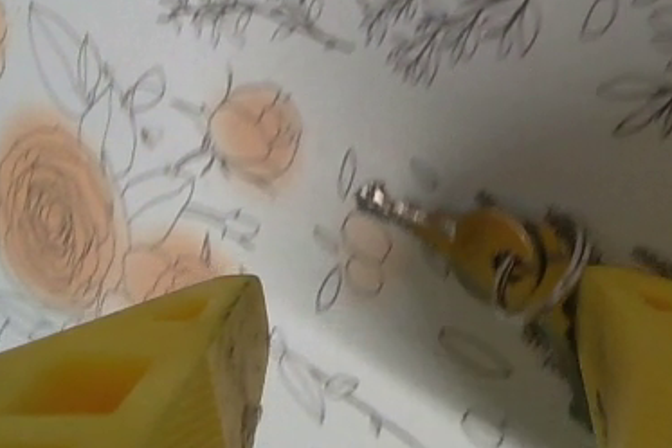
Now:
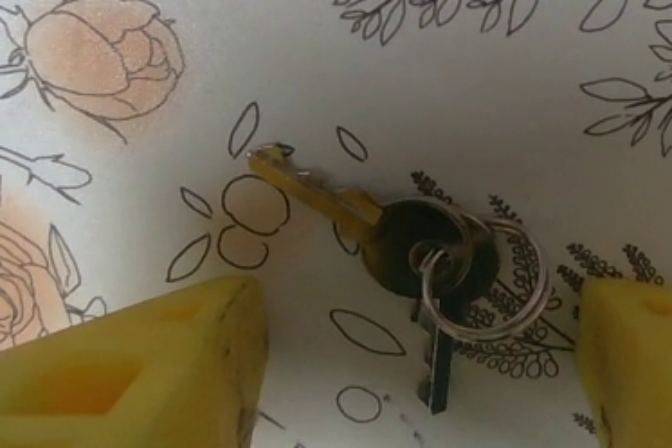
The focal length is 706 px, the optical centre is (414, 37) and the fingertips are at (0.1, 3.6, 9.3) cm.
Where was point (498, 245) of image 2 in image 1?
[561, 250]
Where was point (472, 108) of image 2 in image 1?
[511, 126]
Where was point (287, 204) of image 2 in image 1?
[388, 233]
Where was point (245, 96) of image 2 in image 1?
[343, 145]
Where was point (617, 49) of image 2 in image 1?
[620, 48]
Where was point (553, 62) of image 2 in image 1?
[567, 72]
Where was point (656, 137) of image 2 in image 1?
out of view
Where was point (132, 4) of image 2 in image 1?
[263, 88]
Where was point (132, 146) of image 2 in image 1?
[278, 198]
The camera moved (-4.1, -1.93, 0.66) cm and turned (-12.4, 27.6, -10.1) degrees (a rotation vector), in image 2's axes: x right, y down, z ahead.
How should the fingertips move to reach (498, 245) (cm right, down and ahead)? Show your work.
Same point in image 1: (561, 250)
Lens distortion: small
Without the rotation = (561, 250) rotated by (12.4, -27.6, 10.1) degrees = (189, 84)
Shift in x = 189 - 498 = -309 px
Pixels from centre = 189 - 414 = -225 px
Depth = (focal length * move right - pixels from centre * move ahead) / shift = (706 * (-4.1) - (-225) * 0.66) / (-309) = (-2894.6 - (-148.5)) / (-309) = -2746.1 / (-309) = 8.9 cm
Right of the camera = (x - centre x) * depth / focal length = (498 - 414) * 8.9 / 706 = 1.1 cm
Down from the camera = (y - centre y) * depth / focal length = (245 - 37) * 8.9 / 706 = 2.6 cm
From the fingertips = (right, down, depth) - fingertips = (1.1, 2.6, 8.9) - (0.1, 3.6, 9.3) = (1.0, -1.0, -0.4) cm
Would the fingertips close on that exact spot? maybe
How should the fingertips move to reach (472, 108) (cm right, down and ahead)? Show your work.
Same point in image 1: (511, 126)
Lens distortion: small
Without the rotation = (511, 126) rotated by (12.4, -27.6, 10.1) degrees = (157, -44)
Shift in x = 157 - 472 = -315 px
Pixels from centre = 157 - 414 = -257 px
Depth = (focal length * move right - pixels from centre * move ahead) / shift = (706 * (-4.1) - (-257) * 0.66) / (-315) = (-2894.6 - (-169.62)) / (-315) = -2724.98 / (-315) = 8.7 cm
Right of the camera = (x - centre x) * depth / focal length = (472 - 414) * 8.7 / 706 = 0.7 cm
Down from the camera = (y - centre y) * depth / focal length = (108 - 37) * 8.7 / 706 = 0.9 cm
From the fingertips = (right, down, depth) - fingertips = (0.7, 0.9, 8.7) - (0.1, 3.6, 9.3) = (0.6, -2.7, -0.6) cm
Would the fingertips close on that exact spot? no
